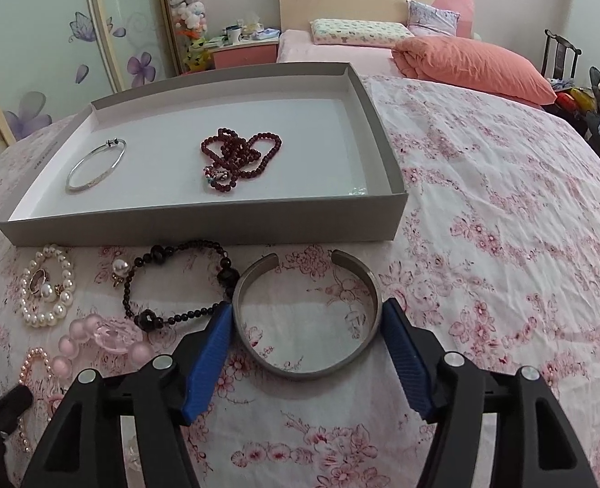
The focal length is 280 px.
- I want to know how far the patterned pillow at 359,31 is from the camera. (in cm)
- 129.4 cm.
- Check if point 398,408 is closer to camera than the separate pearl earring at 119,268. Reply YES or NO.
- YES.
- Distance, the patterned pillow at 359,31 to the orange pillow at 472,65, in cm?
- 86.3 cm.
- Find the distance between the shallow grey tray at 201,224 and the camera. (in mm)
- 131 mm.
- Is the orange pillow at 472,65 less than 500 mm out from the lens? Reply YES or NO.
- NO.
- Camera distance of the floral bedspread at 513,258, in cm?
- 13.4 cm.
